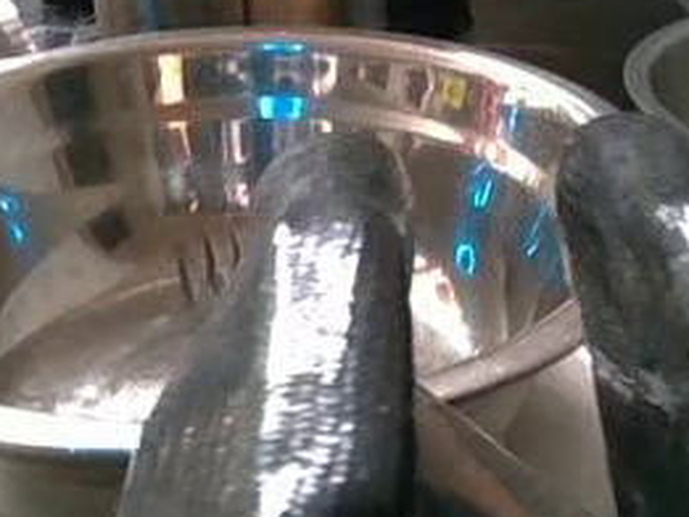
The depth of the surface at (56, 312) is 0.195 meters.
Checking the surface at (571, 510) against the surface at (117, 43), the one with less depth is the surface at (571, 510).
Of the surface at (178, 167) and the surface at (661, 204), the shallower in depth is the surface at (661, 204).
